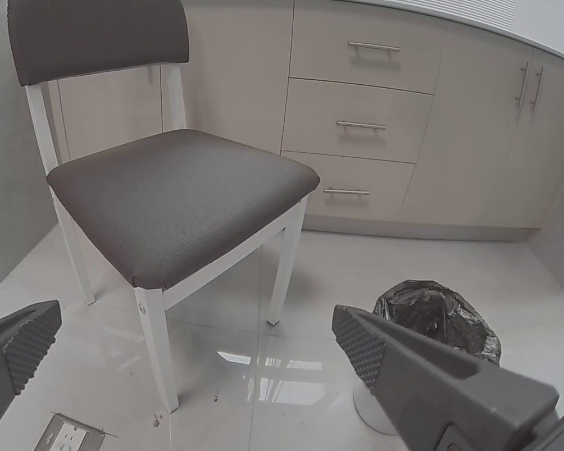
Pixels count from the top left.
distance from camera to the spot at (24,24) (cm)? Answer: 26.2 centimeters
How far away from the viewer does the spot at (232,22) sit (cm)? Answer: 65.0 centimeters
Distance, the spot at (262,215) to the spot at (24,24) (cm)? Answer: 49.0 centimeters
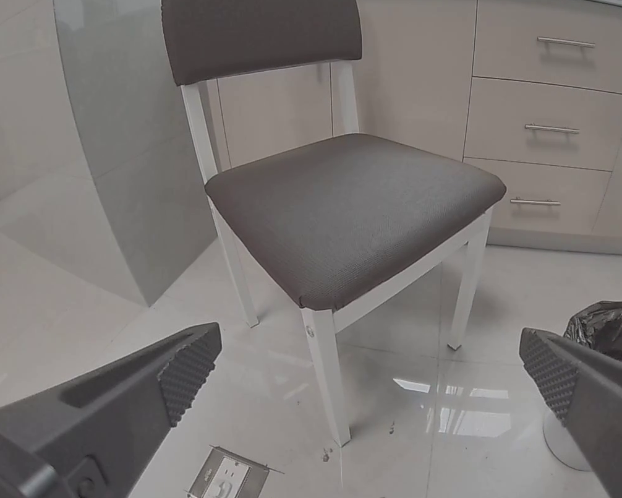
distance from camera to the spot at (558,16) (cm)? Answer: 46.6 centimeters
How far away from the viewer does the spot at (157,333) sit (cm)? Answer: 84.7 centimeters
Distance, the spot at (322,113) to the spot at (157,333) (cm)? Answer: 75.5 centimeters
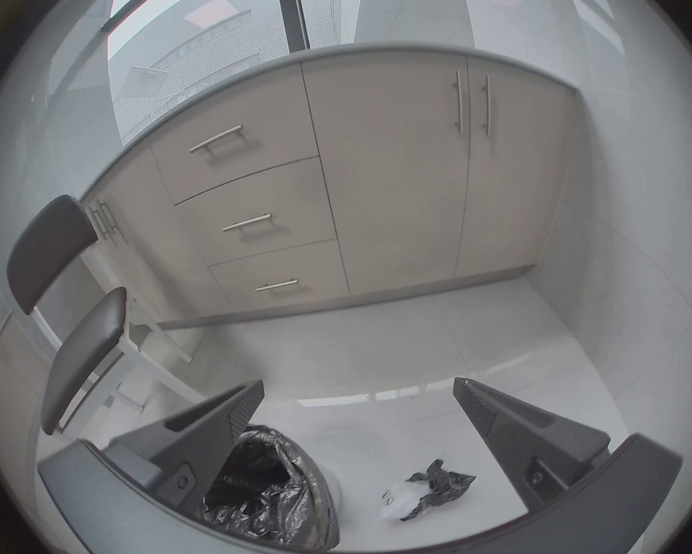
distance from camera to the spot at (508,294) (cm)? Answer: 69.3 centimeters
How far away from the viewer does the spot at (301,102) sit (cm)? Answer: 34.9 centimeters
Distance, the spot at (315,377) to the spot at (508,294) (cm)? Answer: 82.2 centimeters
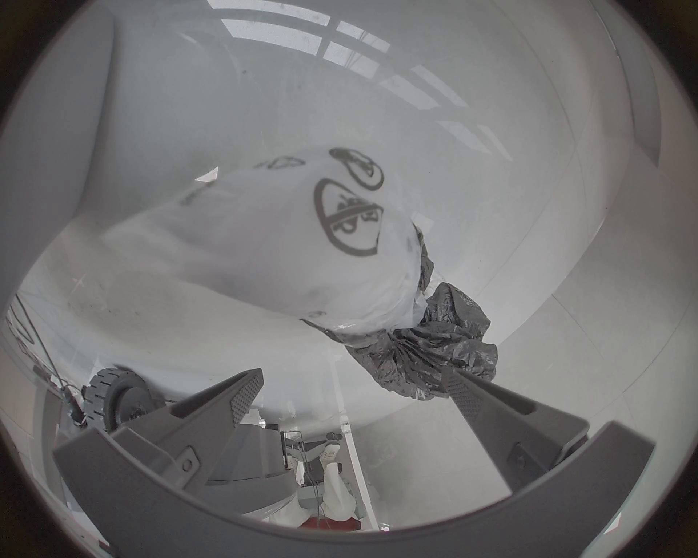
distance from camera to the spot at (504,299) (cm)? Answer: 28.8 centimeters
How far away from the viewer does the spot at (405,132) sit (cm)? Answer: 9.3 centimeters
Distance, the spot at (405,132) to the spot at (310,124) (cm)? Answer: 5.6 centimeters
